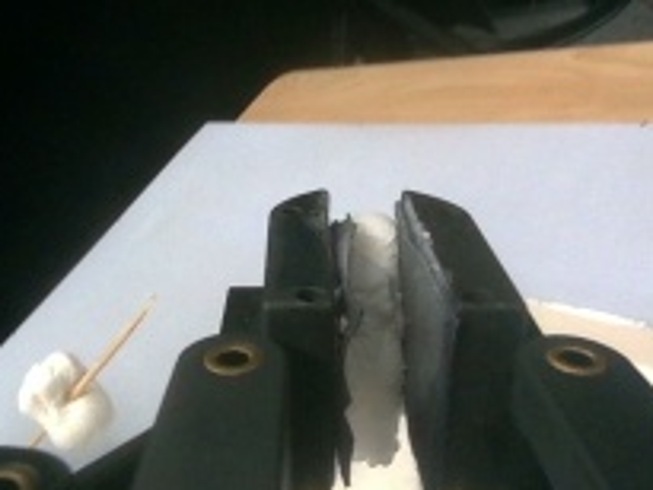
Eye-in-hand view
Input: What's the straight distance from point (371, 415) over to point (262, 1)? Report lengths in inches.
Output: Around 54.2 in, point to point.
Input: What's the distance to point (262, 1) from the camera position? Report lengths in inches.
Output: Estimated at 53.8 in.
Input: how far past point (412, 348) is point (243, 36), depth-wise
Report lengths in inches.
Output: That's about 49.3 in.
Input: How far is point (508, 58) from where the picture was taken? Report lengths in inches.
Output: It's roughly 19.4 in from the lens.
